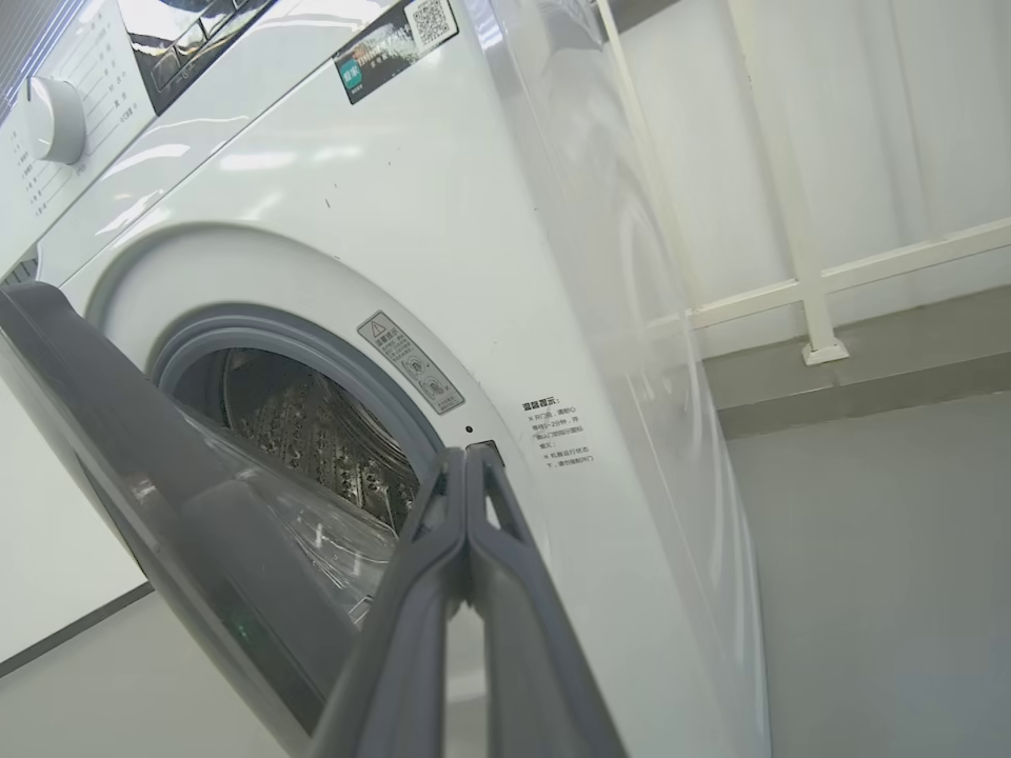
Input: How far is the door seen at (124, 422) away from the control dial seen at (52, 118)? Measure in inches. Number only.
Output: 11
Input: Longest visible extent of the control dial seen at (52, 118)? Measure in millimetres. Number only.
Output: 51
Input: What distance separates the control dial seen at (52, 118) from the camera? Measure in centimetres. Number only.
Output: 32
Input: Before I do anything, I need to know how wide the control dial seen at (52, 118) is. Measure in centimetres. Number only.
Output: 4
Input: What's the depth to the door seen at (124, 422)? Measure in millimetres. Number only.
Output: 176
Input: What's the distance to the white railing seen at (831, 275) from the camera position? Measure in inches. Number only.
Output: 32
